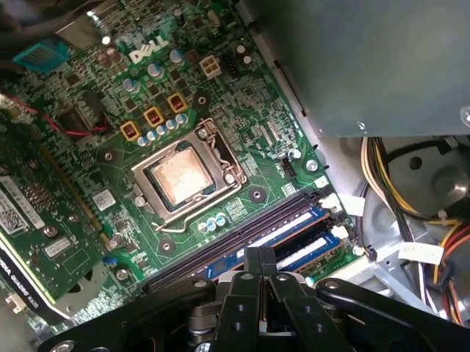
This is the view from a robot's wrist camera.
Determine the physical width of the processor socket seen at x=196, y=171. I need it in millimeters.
70 millimeters
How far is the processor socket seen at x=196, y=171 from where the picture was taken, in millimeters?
197 millimeters
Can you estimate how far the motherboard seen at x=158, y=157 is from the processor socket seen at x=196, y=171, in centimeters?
2.7 centimeters
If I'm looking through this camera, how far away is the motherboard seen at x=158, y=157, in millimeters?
196 millimeters
